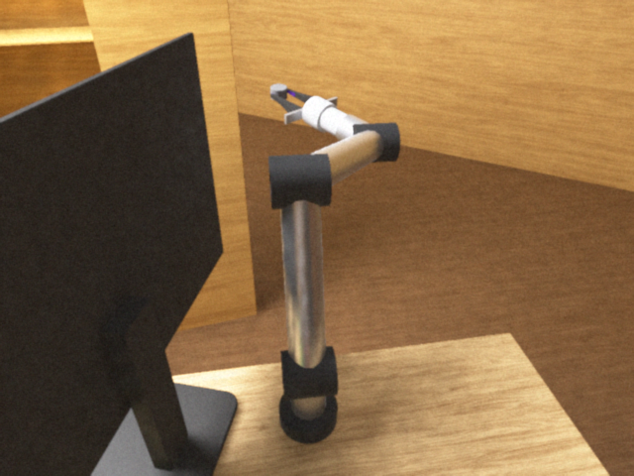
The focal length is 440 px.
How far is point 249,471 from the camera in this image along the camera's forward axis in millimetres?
614

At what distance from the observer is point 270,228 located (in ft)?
7.82

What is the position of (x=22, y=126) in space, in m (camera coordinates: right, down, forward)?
(-0.218, -0.083, 0.327)

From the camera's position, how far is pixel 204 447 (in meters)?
0.63

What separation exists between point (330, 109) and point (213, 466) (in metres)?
0.61

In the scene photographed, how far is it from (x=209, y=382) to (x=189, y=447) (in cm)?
11.9

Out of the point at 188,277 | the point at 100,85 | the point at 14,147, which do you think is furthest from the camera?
the point at 188,277

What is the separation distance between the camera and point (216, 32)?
1.21 meters

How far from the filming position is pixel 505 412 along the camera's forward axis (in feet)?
2.28

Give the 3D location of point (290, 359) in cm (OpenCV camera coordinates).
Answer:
(-3.5, 16.4, 59.6)

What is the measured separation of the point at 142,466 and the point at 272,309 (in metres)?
1.27

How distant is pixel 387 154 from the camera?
749 mm

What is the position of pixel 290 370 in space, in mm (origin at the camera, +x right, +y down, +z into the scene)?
(-35, 176, 586)

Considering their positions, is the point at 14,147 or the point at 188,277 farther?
the point at 188,277

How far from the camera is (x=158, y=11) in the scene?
1.14m

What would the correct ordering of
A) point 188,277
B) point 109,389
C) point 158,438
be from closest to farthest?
point 109,389 → point 158,438 → point 188,277

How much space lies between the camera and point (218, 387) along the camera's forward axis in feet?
2.38

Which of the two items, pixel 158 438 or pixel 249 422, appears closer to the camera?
pixel 158 438

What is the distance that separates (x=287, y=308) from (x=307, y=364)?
0.08 m

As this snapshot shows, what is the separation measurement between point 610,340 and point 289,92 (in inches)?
64.94

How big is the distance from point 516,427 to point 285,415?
1.154 ft

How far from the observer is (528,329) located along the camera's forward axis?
1.80 m

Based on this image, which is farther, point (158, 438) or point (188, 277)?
point (188, 277)
